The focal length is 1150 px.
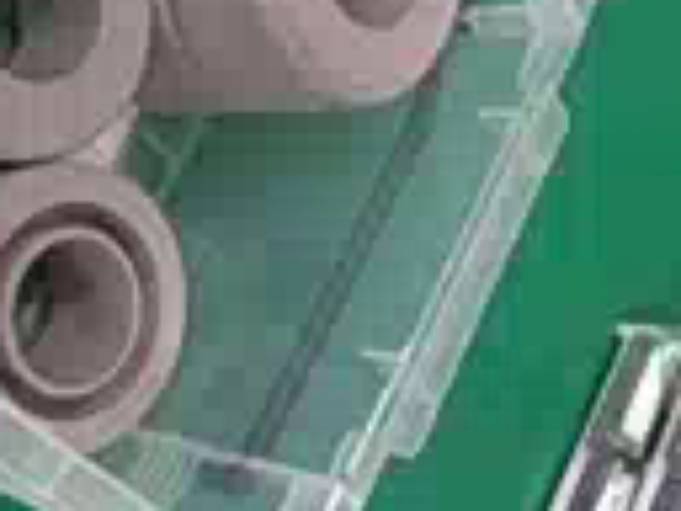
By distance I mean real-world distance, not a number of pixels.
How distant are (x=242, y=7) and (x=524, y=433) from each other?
35.9cm

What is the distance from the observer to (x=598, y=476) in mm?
662

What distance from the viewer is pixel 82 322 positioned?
40.6 centimetres

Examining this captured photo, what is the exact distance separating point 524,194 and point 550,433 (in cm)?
29.6

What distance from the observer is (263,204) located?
0.439 metres

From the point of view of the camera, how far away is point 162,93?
423mm

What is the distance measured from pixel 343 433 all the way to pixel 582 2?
0.559 ft

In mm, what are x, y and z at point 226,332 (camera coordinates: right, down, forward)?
(-41, 27, 413)

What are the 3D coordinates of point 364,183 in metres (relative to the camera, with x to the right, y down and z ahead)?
(0.006, -0.025, 0.416)

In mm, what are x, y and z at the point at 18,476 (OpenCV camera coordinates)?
(-75, 52, 262)

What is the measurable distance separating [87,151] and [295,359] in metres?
0.122

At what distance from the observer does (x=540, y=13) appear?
417 mm

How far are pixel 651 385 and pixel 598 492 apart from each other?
2.51 inches

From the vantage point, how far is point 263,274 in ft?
1.378

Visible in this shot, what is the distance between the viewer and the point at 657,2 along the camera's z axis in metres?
0.724

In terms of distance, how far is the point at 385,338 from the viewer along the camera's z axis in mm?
369

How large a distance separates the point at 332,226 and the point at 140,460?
105mm

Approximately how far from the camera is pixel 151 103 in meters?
0.436
